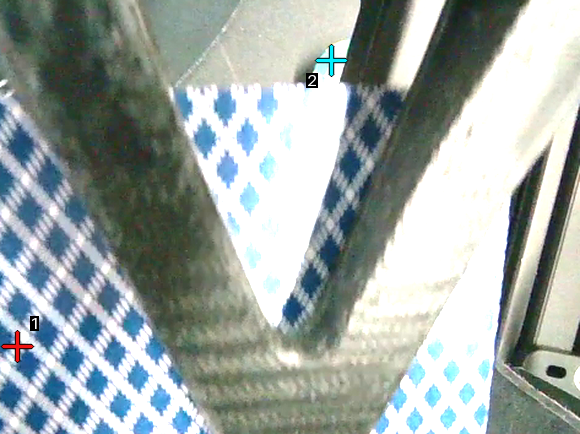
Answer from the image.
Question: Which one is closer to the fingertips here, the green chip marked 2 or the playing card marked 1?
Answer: the playing card

